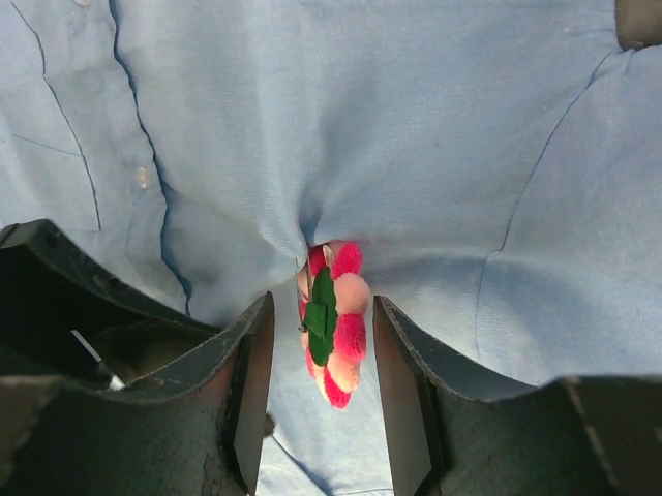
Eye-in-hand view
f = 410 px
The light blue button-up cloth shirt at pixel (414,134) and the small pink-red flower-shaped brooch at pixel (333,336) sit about 0.08 meters from each other.
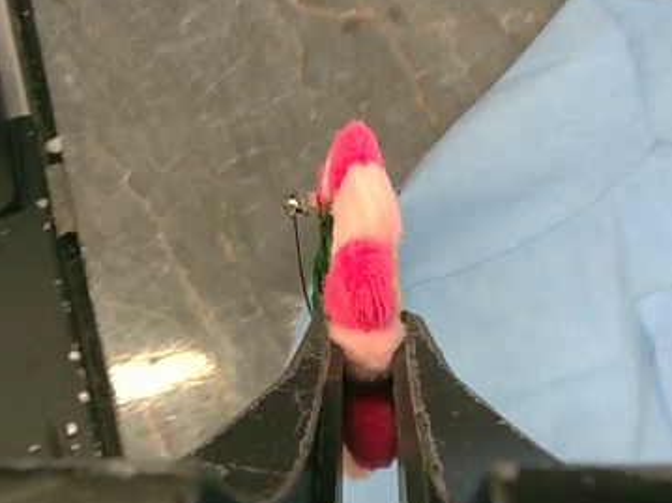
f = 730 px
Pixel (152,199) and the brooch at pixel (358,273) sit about 0.25 meters from each other.
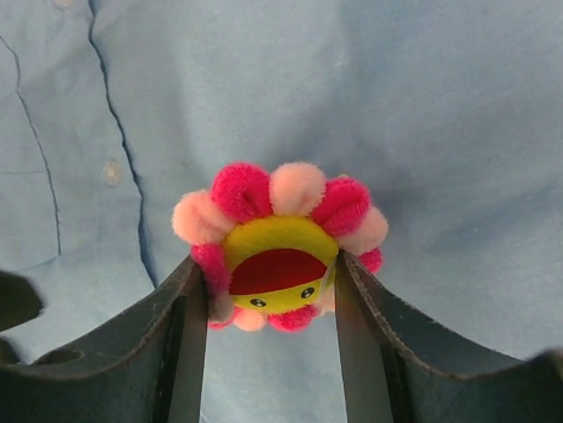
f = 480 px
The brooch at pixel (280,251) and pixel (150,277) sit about 0.10 meters from each other.
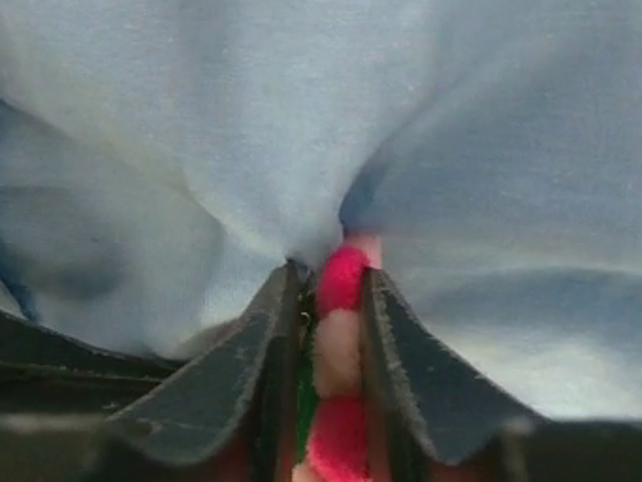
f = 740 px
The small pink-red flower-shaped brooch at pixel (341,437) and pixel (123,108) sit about 0.08 meters from each other.
